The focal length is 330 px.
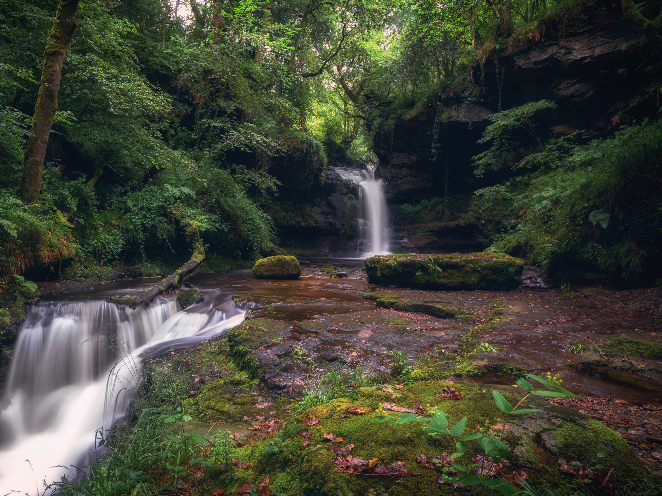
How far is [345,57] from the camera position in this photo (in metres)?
20.9

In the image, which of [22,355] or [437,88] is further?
[437,88]

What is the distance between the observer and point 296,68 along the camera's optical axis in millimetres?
20065

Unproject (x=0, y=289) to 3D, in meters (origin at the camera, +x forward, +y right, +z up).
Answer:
(5.66, -6.40, -0.81)

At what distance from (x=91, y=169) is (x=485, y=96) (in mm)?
18272

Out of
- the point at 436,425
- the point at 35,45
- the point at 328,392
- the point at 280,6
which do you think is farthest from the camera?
the point at 280,6

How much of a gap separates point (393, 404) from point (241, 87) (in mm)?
15288

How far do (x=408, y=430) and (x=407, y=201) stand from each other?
22.1 meters

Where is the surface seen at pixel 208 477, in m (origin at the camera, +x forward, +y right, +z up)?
(2.26, -0.88, -1.62)

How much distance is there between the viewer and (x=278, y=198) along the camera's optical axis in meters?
20.8

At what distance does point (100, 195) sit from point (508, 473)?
514 inches

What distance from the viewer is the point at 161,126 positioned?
487 inches

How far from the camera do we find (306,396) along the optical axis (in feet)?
11.9

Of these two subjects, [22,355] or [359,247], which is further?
[359,247]

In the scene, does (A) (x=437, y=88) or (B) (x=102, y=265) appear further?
(A) (x=437, y=88)

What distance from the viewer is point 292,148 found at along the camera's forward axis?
60.8 feet

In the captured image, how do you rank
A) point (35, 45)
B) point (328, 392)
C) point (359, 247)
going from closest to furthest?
point (328, 392), point (35, 45), point (359, 247)

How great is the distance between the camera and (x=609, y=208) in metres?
9.74

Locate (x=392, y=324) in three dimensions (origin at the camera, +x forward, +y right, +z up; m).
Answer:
(6.44, 1.08, -1.42)

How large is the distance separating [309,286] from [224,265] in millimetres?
5410

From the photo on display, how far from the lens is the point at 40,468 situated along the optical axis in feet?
13.1

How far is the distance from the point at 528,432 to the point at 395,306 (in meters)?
5.83

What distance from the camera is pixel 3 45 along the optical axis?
315 inches
